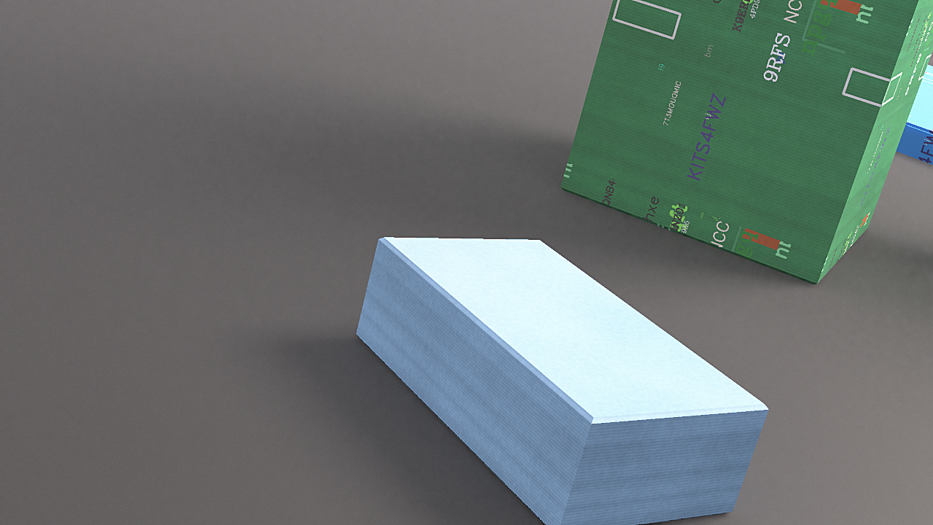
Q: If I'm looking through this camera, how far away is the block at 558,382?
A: ~7.5 inches
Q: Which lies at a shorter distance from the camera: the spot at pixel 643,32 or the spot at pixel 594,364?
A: the spot at pixel 594,364
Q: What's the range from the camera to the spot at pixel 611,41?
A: ~13.1 inches
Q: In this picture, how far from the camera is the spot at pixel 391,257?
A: ~8.9 inches
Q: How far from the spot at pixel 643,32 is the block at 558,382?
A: ~6.2 inches
